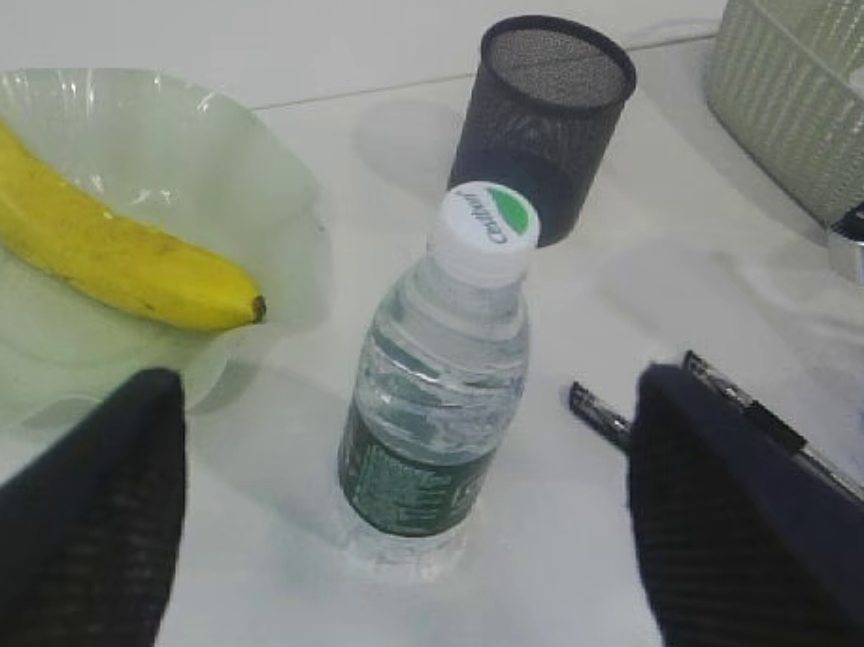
So in this shot, is the bottle @ x=438, y=389 right or left of the banana @ x=65, y=232?

right

Which direction on screen, down or up, brings the banana @ x=65, y=232 to the bottle @ x=438, y=389?

down

moving the gripper 50cm forward: do the fingertips end up past the banana @ x=65, y=232?

yes

